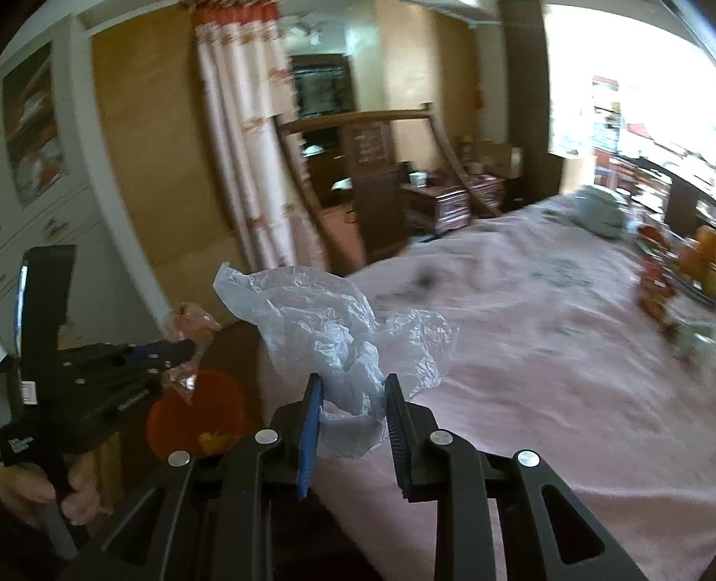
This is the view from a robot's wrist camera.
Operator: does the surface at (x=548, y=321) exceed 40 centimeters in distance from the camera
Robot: No.
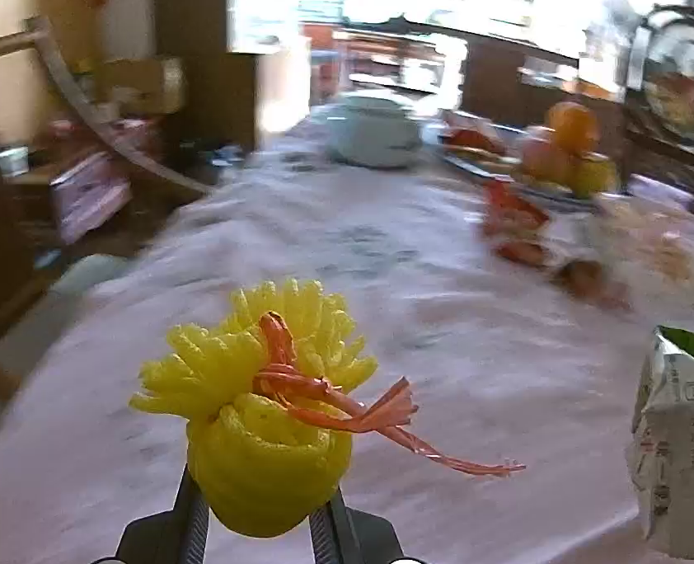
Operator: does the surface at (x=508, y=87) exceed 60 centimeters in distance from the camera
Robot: Yes.
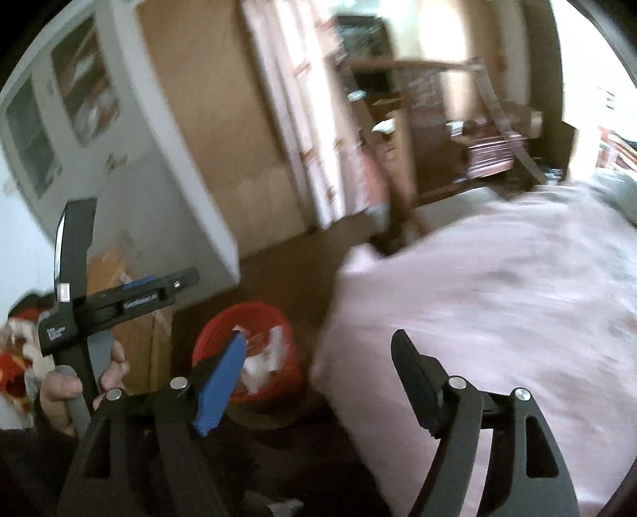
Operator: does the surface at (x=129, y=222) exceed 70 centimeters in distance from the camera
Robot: Yes.
